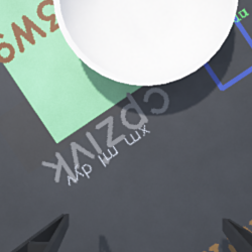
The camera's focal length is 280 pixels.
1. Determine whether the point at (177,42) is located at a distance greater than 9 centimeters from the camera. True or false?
True.
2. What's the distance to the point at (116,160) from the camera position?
About 17.8 centimeters.
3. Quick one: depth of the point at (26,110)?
About 17.6 centimeters.
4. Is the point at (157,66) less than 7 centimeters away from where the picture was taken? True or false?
False.
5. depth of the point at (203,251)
About 18.2 centimeters.
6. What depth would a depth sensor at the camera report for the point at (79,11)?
About 15.8 centimeters.
